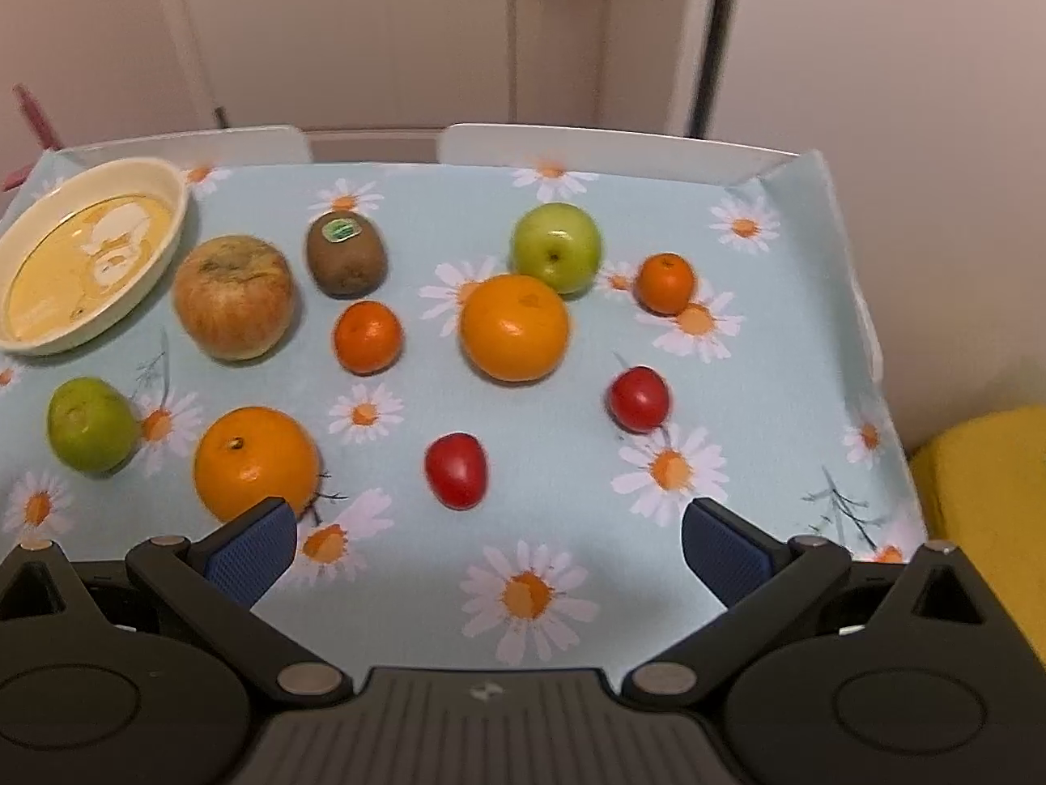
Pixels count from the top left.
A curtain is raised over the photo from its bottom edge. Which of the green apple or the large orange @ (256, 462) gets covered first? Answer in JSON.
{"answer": "the large orange"}

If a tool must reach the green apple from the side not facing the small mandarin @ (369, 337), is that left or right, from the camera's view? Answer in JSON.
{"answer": "right"}

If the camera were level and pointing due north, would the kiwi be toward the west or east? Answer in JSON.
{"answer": "west"}

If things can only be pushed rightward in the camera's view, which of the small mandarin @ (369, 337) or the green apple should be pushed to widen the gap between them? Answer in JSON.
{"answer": "the green apple"}

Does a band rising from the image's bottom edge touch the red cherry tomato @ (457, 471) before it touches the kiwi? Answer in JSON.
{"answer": "yes"}

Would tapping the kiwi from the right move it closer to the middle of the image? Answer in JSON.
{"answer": "no"}

